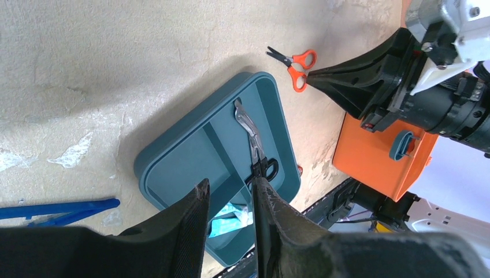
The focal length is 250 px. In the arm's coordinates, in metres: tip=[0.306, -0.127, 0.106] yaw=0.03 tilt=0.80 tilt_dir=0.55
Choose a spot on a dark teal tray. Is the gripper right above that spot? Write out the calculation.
Dark teal tray: at (199, 150)
Where the gripper would land: (179, 143)
Gap right in the picture ≈ 0.033 m
Gap up in the picture ≈ -0.030 m
Picture right, in the arm's axes = (cos(yaw), sin(yaw)) = (cos(0.03), sin(0.03)) = (1.000, 0.030)
Picture up, in the arm's axes = (-sin(yaw), cos(yaw)) = (-0.030, 1.000)
Move = gap right × picture right + gap up × picture up = 0.033 × (1.000, 0.030) + (-0.030) × (-0.030, 1.000) = (0.034, -0.029) m
New position = tip + move = (0.306, -0.127) + (0.034, -0.029) = (0.340, -0.156) m
Distance to move = √(0.034² + (-0.029)²) = 0.045 m
Lined up (within 0.02 m)? 0.045 ≥ 0.02, so no
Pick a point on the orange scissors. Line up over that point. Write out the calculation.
Orange scissors: at (298, 75)
Where the gripper would land: (179, 143)
Gap right in the picture ≈ 0.180 m
Gap up in the picture ≈ 0.024 m
Picture right, in the arm's axes = (cos(yaw), sin(yaw)) = (cos(0.03), sin(0.03)) = (1.000, 0.030)
Picture up, in the arm's axes = (-sin(yaw), cos(yaw)) = (-0.030, 1.000)
Move = gap right × picture right + gap up × picture up = 0.180 × (1.000, 0.030) + 0.024 × (-0.030, 1.000) = (0.179, 0.029) m
New position = tip + move = (0.306, -0.127) + (0.179, 0.029) = (0.485, -0.098) m
Distance to move = √(0.179² + 0.029²) = 0.181 m
Already lined up (within 0.02 m)? 0.181 ≥ 0.02, so no
